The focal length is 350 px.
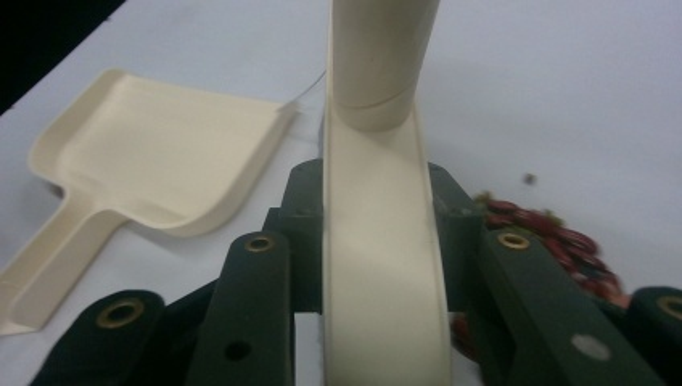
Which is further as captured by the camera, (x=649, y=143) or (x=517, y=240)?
(x=649, y=143)

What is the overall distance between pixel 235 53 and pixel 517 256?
0.853ft

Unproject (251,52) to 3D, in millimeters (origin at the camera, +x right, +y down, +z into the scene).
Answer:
(-67, -107, 265)

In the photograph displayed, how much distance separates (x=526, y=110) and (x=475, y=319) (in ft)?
0.468

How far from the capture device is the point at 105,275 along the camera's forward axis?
7.57 inches

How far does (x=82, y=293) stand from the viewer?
7.47 inches

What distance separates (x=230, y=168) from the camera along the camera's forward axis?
20.6 centimetres

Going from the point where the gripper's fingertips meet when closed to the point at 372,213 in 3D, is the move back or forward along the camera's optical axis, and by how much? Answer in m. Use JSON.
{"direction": "back", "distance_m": 0.030}

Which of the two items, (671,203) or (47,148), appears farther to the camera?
(47,148)

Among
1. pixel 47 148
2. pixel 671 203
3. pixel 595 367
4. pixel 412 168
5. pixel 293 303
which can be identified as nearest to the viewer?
pixel 595 367

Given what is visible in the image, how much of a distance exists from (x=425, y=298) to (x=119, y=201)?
211 millimetres

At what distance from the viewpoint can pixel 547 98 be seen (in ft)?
0.593

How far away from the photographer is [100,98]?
265mm

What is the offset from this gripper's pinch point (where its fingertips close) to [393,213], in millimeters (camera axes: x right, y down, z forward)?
(4, -2, -30)

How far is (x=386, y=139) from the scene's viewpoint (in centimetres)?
9.1

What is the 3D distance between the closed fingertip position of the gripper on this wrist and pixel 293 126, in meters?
0.119

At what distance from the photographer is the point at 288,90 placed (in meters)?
0.232

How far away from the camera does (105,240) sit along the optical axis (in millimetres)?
200

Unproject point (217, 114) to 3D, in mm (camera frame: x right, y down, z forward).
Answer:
(-82, -52, 234)

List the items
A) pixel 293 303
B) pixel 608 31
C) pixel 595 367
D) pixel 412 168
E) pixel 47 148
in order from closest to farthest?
pixel 595 367 < pixel 293 303 < pixel 412 168 < pixel 608 31 < pixel 47 148

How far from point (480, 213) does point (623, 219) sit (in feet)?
0.349

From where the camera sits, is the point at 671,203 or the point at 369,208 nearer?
the point at 369,208

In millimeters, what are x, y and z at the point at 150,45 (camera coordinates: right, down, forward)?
(-167, -129, 305)

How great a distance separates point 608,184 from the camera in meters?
0.151

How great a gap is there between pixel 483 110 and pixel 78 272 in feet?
0.780

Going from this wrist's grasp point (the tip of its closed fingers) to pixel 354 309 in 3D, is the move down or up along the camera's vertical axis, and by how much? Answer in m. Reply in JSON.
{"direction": "down", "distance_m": 0.017}

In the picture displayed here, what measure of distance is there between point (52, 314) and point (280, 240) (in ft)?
0.616
